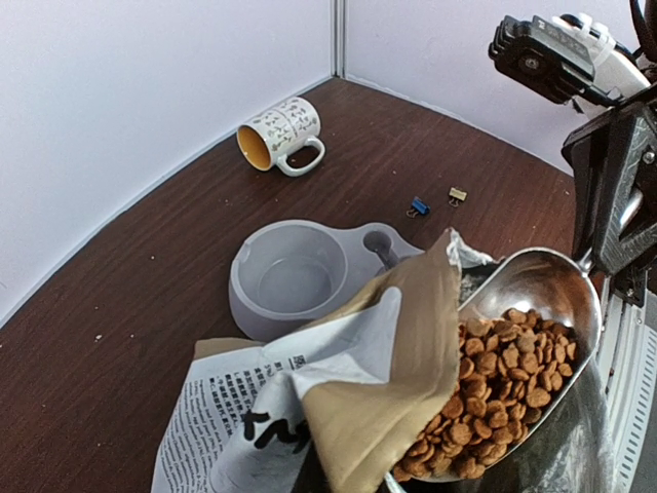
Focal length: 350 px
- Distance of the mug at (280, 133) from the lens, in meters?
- 0.505 m
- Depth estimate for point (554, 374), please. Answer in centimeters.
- 11.6 cm
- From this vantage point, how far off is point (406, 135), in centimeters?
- 62.4 cm
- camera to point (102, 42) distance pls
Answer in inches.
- 14.0 in
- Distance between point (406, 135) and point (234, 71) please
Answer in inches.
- 14.1 in
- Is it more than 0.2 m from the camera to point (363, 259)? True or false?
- true
